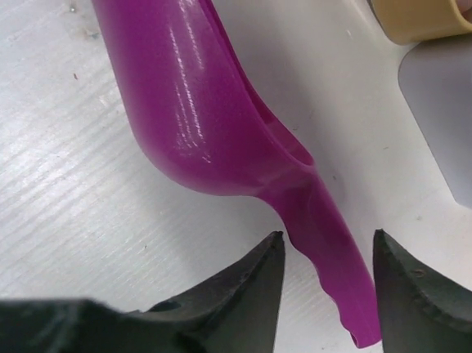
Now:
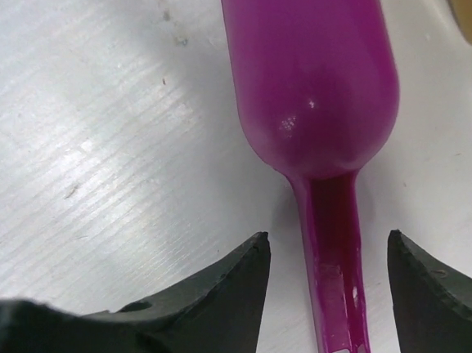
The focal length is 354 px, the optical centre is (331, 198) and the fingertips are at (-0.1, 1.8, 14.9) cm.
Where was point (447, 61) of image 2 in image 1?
[371, 57]
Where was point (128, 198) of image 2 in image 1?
[42, 196]
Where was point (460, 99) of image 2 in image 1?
[386, 94]
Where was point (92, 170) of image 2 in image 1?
[0, 167]
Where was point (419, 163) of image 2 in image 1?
[348, 156]
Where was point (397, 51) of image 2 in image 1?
[320, 47]
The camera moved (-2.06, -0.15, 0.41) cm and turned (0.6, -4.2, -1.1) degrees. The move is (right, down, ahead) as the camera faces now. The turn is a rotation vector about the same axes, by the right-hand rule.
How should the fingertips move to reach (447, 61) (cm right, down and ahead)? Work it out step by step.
In image 1: (371, 57)
Lens distortion: small
Corrected for the turn = (371, 57) rotated by (-0.6, 4.2, 1.1) degrees = (400, 61)
Parallax in x = 400 - 447 = -47 px
Pixels from centre = 400 - 331 = 69 px
Depth = (focal length · move right - pixels from centre · move ahead) / parallax = (354 · (-2.06) - 69 · 0.41) / (-47) = (-729.24 - 28.29) / (-47) = -757.53 / (-47) = 16.1 cm
Right of the camera = (x - centre x) · depth / focal length = (447 - 331) · 16.1 / 354 = 5.3 cm
Down from the camera = (y - centre y) · depth / focal length = (61 - 198) · 16.1 / 354 = -6.2 cm
Offset = (right, down, depth) - fingertips = (5.3, -6.2, 16.1) - (-0.1, 1.8, 14.9) = (5.4, -8.0, 1.2) cm
Is that point where the fingertips would close? no
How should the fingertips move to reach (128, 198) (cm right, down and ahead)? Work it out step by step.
In image 1: (42, 196)
Lens distortion: small
Corrected for the turn = (42, 196) rotated by (-0.6, 4.2, 1.1) degrees = (83, 195)
Parallax in x = 83 - 128 = -45 px
Pixels from centre = 83 - 331 = -248 px
Depth = (focal length · move right - pixels from centre · move ahead) / parallax = (354 · (-2.06) - (-248) · 0.41) / (-45) = (-729.24 - (-101.68)) / (-45) = -627.56 / (-45) = 13.9 cm
Right of the camera = (x - centre x) · depth / focal length = (128 - 331) · 13.9 / 354 = -8.0 cm
Down from the camera = (y - centre y) · depth / focal length = (198 - 198) · 13.9 / 354 = 0.0 cm
Offset = (right, down, depth) - fingertips = (-8.0, 0.0, 13.9) - (-0.1, 1.8, 14.9) = (-7.9, -1.8, -1.0) cm
Is that point where the fingertips would close? no
